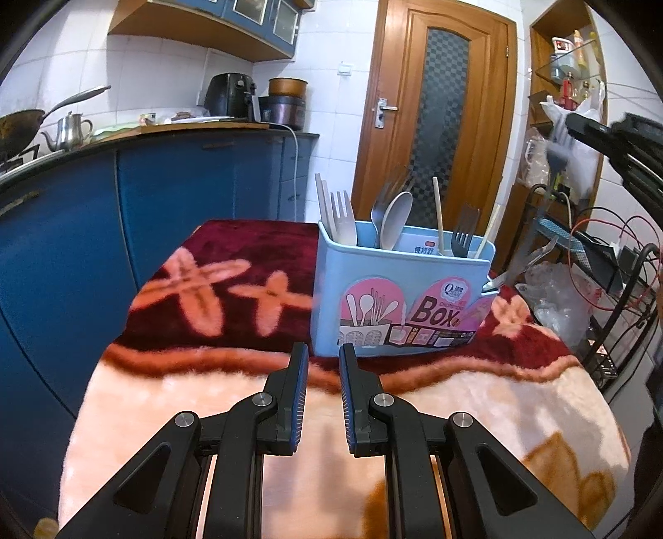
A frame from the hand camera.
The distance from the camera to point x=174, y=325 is 8.6 inches.
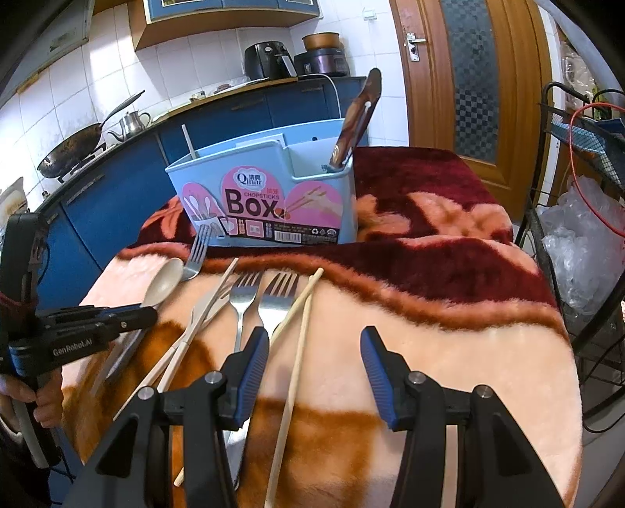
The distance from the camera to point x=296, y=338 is 6.1 inches.
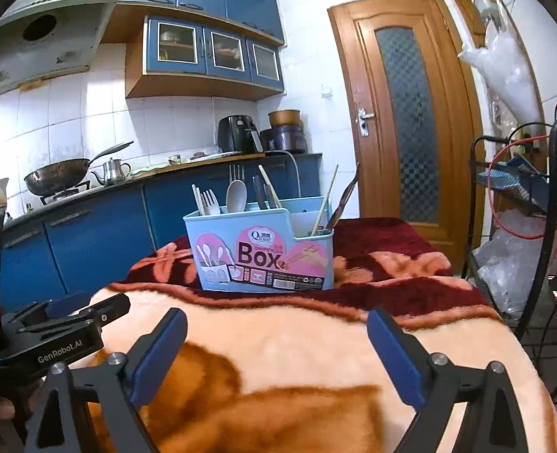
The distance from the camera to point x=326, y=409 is 4.8 inches.
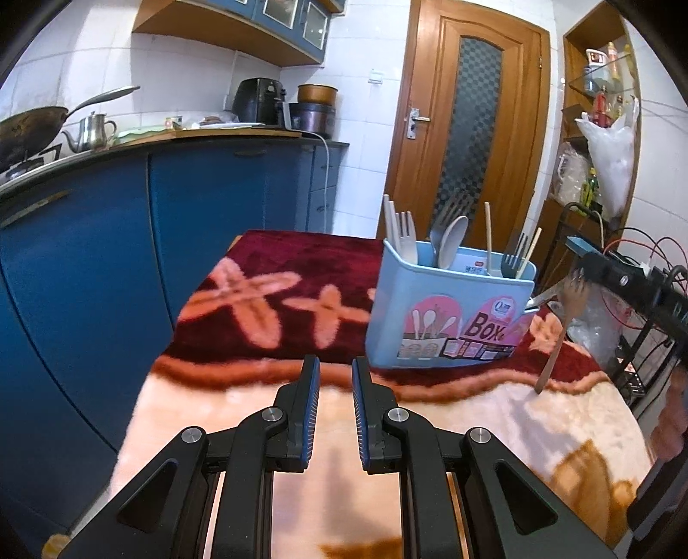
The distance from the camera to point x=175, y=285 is 24.2 inches.
